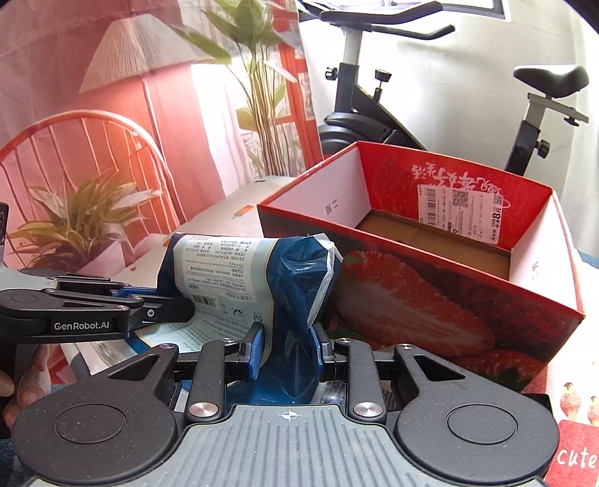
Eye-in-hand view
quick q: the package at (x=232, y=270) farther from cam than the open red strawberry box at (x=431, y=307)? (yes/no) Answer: No
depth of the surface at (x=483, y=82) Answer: 65.9cm
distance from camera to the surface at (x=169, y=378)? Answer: 7.5cm
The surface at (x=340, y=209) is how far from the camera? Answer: 38.4cm
